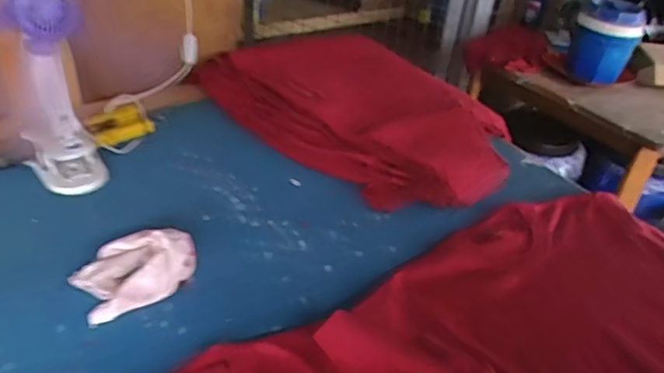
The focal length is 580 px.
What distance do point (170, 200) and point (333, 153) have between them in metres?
0.266

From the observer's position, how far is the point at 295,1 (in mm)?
2474

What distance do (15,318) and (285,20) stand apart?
2.078m

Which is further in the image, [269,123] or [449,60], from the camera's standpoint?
[449,60]

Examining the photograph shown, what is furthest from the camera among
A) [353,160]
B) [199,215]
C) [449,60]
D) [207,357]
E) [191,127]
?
[449,60]

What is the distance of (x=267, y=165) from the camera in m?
0.953

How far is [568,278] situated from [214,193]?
0.521 m

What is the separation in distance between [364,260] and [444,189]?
17.8cm

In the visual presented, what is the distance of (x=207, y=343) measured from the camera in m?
0.662

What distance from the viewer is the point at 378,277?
30.43 inches

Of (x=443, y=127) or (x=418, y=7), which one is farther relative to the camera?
(x=418, y=7)

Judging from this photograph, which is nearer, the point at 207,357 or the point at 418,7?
the point at 207,357

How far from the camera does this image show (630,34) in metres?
1.719

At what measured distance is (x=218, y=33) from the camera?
1.290m

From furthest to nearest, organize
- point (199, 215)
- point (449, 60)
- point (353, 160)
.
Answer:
point (449, 60) > point (353, 160) > point (199, 215)

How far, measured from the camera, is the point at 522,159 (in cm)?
102.3

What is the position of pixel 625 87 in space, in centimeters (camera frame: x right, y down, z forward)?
(90.9, -30.7, 178.9)

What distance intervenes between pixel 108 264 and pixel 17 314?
0.360 feet

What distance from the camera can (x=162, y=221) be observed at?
818 millimetres

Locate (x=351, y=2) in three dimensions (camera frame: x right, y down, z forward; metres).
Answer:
(0.081, -0.749, 2.353)

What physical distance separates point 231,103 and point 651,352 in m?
0.752

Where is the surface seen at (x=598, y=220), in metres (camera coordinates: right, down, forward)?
(0.425, 0.054, 0.923)

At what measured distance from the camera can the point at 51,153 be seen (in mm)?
877
